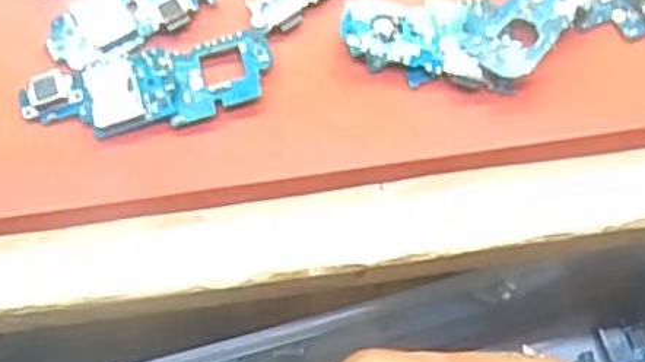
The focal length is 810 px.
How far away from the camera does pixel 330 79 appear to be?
209 millimetres

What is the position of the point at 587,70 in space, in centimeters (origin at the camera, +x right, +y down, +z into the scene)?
(6.8, -2.8, 20.7)

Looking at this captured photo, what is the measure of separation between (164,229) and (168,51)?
4.6 centimetres

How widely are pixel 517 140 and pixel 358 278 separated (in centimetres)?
5.3

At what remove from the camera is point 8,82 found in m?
0.212

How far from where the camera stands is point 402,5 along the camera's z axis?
211 mm

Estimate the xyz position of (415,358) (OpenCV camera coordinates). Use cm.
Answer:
(2.0, 3.8, 17.3)

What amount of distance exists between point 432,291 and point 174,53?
0.102 meters

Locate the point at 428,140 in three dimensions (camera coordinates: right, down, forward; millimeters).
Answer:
(27, -10, 204)

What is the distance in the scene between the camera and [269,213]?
0.207 m

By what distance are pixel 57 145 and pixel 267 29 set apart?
61 mm

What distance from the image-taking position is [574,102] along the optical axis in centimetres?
20.4

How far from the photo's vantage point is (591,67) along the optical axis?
0.679ft

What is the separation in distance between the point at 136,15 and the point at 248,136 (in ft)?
0.150

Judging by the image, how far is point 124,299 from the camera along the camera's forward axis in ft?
0.665

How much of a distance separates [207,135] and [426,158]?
56mm

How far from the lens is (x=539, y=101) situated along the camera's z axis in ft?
0.671

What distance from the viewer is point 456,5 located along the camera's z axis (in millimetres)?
212
